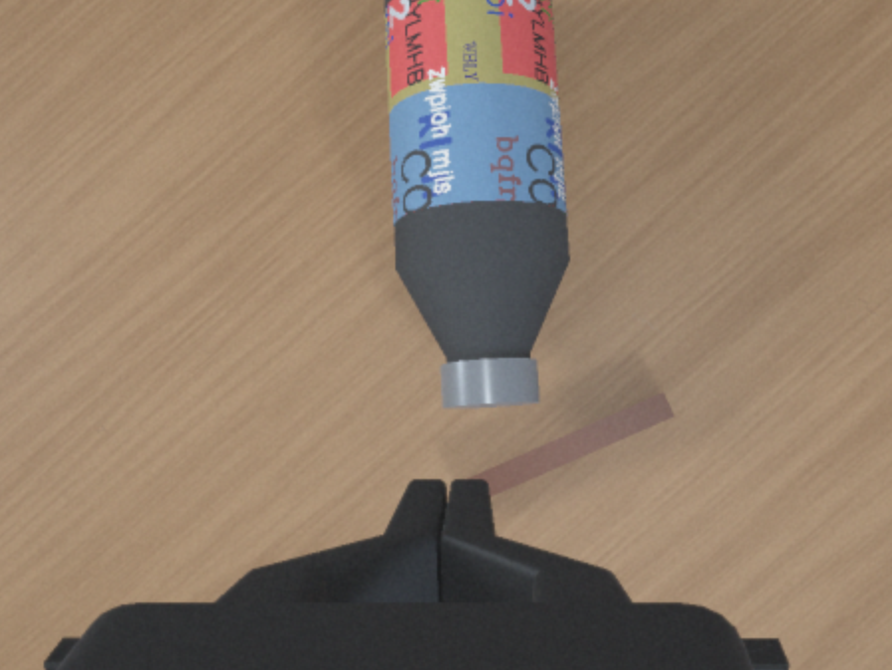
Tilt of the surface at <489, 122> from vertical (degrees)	73 deg
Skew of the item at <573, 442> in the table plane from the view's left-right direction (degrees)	23 deg
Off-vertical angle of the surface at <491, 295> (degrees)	60 deg
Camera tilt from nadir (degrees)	12 deg
